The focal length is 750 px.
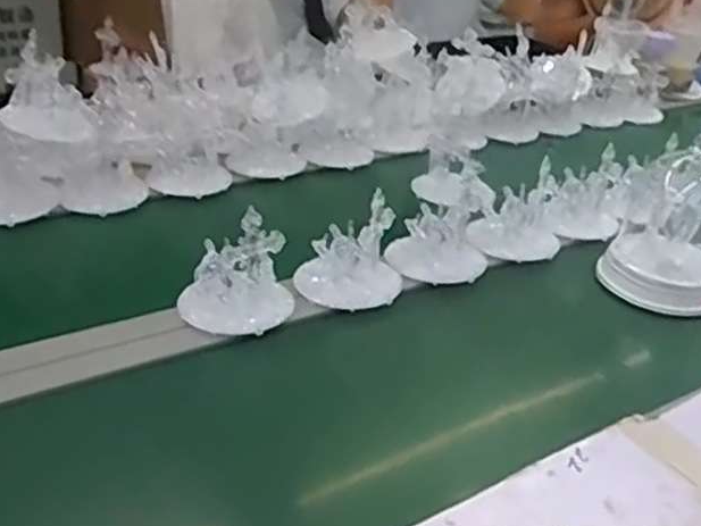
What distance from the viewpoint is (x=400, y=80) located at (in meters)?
1.413

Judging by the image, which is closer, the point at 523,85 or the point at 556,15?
the point at 523,85

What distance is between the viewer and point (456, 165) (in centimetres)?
114.8

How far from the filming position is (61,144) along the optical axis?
1008 millimetres

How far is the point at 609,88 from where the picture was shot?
157.1 centimetres

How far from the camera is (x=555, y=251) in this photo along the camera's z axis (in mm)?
1038

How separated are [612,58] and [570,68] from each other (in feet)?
0.441

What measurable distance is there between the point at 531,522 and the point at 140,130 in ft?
2.659

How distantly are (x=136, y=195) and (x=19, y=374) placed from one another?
420 mm

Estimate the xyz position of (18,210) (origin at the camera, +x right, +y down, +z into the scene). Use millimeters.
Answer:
(-474, -75, 1055)

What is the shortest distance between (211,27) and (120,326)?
94.1 centimetres

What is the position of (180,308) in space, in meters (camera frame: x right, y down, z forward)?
(-0.191, 0.051, 0.834)

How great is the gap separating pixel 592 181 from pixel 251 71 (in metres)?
0.716

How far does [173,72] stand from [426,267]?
2.087ft

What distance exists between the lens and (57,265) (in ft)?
3.359

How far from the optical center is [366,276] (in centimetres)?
87.7

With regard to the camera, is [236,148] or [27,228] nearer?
[27,228]

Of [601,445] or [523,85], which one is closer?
[601,445]

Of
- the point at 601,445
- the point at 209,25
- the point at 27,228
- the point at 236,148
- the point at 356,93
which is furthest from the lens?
the point at 209,25

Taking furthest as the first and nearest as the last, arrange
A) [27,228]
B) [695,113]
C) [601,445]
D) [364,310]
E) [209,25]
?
1. [695,113]
2. [209,25]
3. [27,228]
4. [364,310]
5. [601,445]

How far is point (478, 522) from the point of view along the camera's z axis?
2.027 feet

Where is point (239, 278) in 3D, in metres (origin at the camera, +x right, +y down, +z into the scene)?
(-0.122, 0.017, 0.815)

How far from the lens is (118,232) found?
1073 mm
